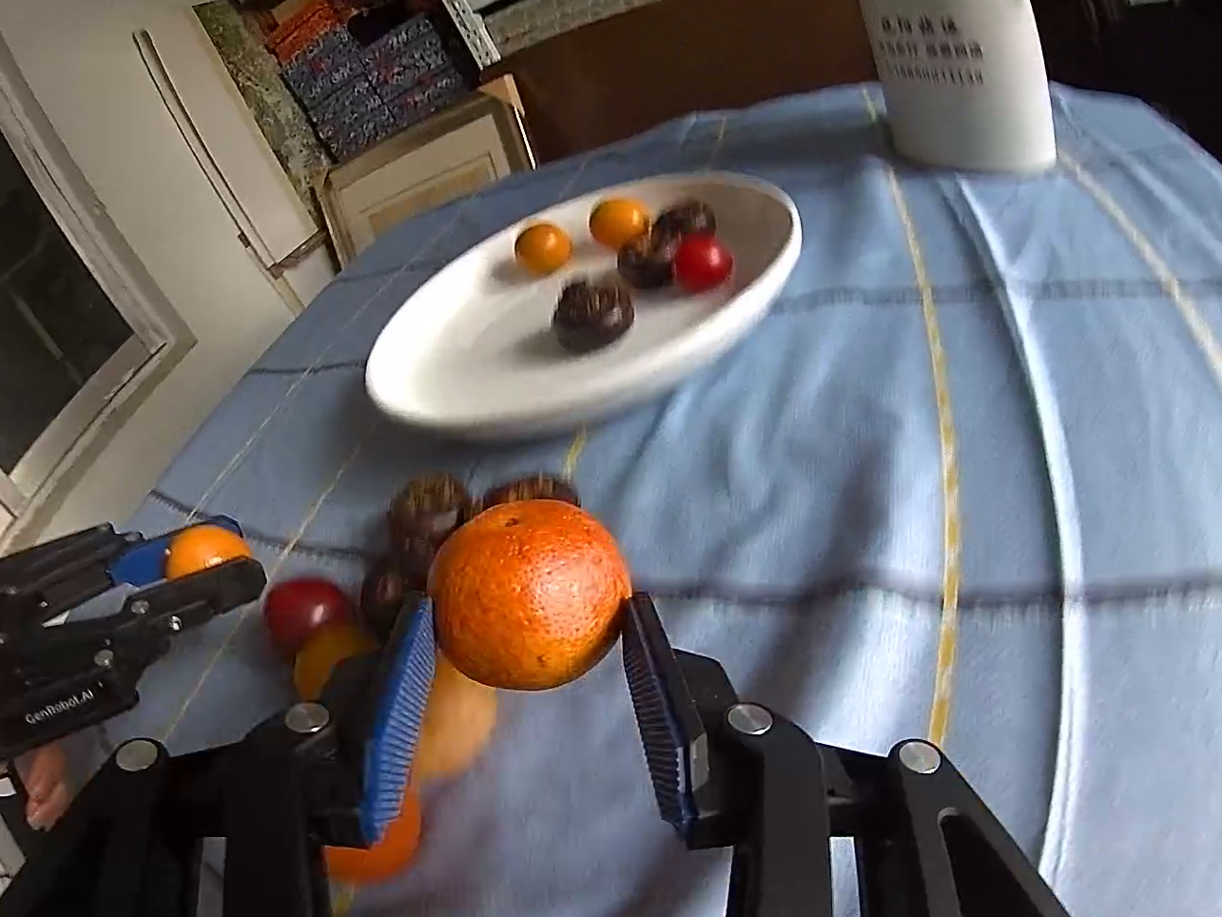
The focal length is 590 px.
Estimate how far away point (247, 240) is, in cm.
132.4
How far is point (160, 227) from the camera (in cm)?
112.9
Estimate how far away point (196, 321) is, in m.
1.237
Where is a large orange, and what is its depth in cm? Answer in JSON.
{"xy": [529, 586], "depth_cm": 11.1}
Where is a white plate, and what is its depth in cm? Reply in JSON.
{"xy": [466, 359], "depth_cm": 35.1}
